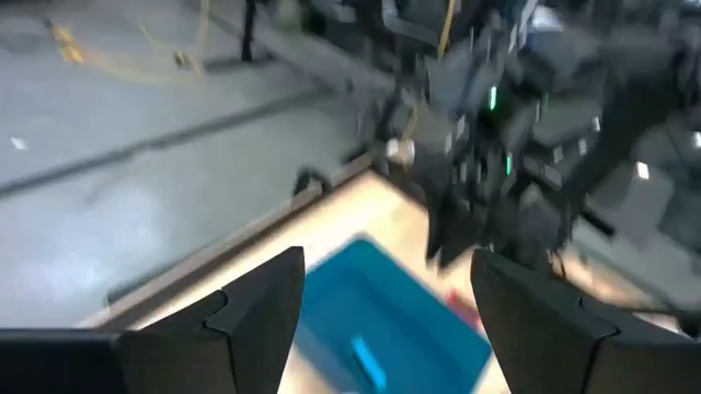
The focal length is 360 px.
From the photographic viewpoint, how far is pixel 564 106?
13.30 inches

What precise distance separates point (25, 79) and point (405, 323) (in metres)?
2.55

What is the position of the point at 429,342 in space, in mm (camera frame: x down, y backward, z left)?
(214, -534, -115)

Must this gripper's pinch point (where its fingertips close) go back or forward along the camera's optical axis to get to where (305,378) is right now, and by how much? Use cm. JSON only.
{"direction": "forward", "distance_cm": 33.0}

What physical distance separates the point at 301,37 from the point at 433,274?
376.0 cm

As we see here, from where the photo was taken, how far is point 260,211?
179.7 cm

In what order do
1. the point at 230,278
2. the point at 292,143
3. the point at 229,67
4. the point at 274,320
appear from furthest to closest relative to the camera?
1. the point at 229,67
2. the point at 292,143
3. the point at 230,278
4. the point at 274,320

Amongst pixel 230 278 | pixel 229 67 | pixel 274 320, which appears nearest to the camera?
pixel 274 320

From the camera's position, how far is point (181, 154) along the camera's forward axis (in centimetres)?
192.2

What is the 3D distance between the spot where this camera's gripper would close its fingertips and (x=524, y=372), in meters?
0.05

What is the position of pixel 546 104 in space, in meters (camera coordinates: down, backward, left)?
(-0.092, -0.338, -0.184)

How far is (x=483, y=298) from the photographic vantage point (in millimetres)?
97

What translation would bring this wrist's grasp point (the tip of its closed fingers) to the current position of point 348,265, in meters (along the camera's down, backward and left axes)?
(0.087, -0.473, 0.018)

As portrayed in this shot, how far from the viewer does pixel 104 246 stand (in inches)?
55.14

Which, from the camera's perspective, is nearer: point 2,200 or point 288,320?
point 288,320

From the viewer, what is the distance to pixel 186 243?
153.2 cm

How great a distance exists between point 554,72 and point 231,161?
6.196 feet

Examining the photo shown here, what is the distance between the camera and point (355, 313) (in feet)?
1.74

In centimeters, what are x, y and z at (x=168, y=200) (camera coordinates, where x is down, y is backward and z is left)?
(0.1, -166.6, 87.7)

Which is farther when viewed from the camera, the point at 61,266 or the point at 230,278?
the point at 61,266

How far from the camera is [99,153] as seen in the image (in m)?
1.74

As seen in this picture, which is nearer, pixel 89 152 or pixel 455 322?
pixel 455 322

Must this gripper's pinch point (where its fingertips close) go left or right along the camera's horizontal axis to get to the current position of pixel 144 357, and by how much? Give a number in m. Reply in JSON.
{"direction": "left", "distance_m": 0.033}

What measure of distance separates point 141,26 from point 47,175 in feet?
6.10

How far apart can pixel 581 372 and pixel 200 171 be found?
6.613ft

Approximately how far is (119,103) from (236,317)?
2500 mm

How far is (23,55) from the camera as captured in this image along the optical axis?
83.49 inches
